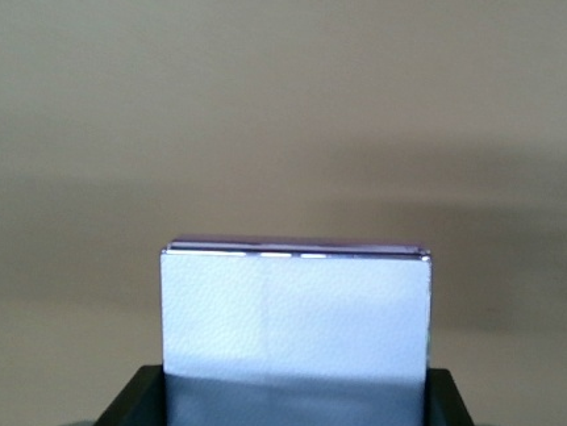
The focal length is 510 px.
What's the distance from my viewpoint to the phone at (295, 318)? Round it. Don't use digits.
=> Fourteen centimetres.
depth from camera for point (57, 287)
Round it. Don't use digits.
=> Thirty-nine centimetres.
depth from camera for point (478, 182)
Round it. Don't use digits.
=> Thirty-four centimetres.
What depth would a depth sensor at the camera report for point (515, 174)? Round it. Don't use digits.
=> Thirty-three centimetres.
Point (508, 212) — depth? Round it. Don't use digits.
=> Thirty-four centimetres.
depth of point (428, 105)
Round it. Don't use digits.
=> Thirty-three centimetres.
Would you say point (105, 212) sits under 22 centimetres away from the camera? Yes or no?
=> No.
